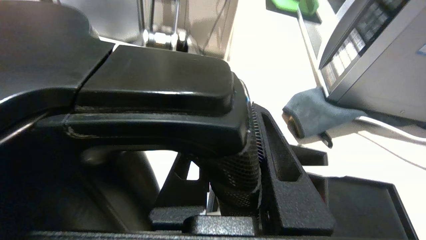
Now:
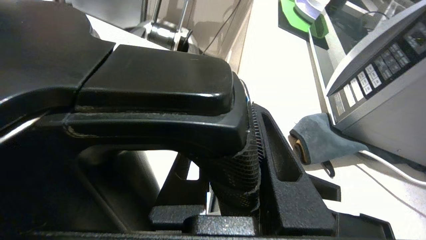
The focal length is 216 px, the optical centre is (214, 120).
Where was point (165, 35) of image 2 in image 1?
[162, 42]
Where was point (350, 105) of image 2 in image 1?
[340, 73]
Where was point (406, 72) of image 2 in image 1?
[386, 28]
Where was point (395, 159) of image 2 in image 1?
[401, 122]
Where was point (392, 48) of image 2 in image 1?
[372, 7]
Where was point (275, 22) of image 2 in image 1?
[263, 6]
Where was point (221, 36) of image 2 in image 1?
[219, 31]
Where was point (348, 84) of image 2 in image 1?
[337, 52]
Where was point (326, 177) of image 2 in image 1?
[324, 148]
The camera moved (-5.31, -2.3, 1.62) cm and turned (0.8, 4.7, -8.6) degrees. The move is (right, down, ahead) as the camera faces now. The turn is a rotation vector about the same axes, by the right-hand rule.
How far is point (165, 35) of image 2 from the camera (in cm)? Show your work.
Match in image 1: (162, 42)
Lens distortion: small
With the camera's turn undone = (162, 42) rotated by (-0.8, -4.7, 8.6) degrees = (156, 35)
Disparity in x = 156 - 165 = -9 px, too small to triangulate
Estimated depth ≈ 113.6 cm
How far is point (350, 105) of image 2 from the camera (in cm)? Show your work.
Match in image 1: (340, 73)
Lens distortion: small
With the camera's turn undone = (340, 73) rotated by (-0.8, -4.7, 8.6) degrees = (322, 95)
Disparity in x = 322 - 350 = -28 px
Pixels from centre = 322 - 214 = 108 px
Depth = (focal length × move right - pixels from centre × move ahead) / disparity = (216 × (-5.31) - 108 × 1.62) / (-28) = (-1146.96 - 174.96) / (-28) = -1321.92 / (-28) = 47.2 cm
